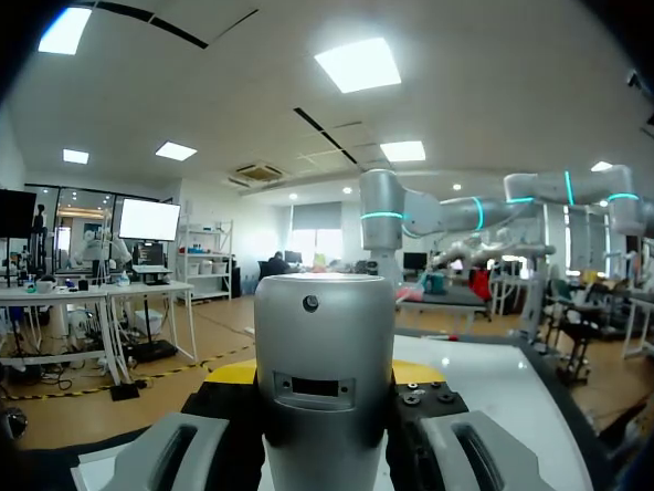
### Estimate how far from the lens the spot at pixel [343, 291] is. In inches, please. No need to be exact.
3

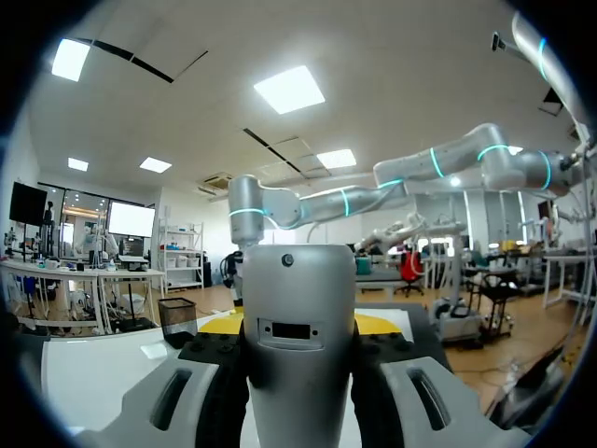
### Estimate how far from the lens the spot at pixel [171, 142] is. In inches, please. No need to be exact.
94

